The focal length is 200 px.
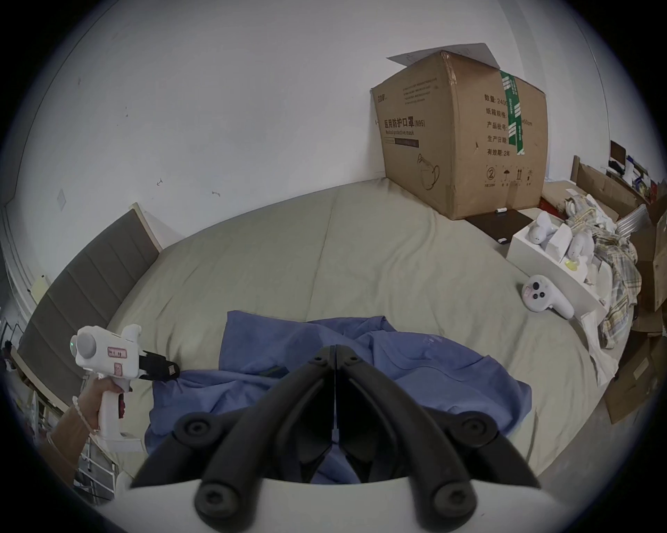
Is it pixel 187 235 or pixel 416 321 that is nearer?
pixel 416 321

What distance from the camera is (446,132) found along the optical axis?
0.40 meters

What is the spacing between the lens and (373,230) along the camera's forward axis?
538 mm

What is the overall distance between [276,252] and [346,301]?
0.29m

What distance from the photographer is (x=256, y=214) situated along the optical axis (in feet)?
2.93

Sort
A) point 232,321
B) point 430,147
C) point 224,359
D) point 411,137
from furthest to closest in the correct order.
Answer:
1. point 411,137
2. point 430,147
3. point 232,321
4. point 224,359

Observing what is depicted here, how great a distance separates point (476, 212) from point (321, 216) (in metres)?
0.53

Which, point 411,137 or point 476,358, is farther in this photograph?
point 411,137

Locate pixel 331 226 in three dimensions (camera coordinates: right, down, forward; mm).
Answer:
(-5, -125, 604)

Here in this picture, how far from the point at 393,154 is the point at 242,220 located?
790mm

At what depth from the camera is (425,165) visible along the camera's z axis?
22.44 inches

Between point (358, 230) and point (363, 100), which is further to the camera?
point (363, 100)

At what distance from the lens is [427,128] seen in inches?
18.61

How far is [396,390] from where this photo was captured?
2.52 inches

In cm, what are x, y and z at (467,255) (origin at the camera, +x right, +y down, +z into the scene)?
(30.3, -2.7, 38.2)

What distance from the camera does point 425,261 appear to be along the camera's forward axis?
396 millimetres

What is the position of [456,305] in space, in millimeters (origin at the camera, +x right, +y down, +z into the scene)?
(211, 67, 292)

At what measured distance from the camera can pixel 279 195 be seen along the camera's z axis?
0.98m

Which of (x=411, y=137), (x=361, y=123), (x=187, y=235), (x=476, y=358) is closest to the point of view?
(x=476, y=358)

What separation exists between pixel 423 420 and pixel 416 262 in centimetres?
38.7

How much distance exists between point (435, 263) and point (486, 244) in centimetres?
17.4

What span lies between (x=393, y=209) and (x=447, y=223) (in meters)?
0.19

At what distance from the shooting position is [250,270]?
50.9cm
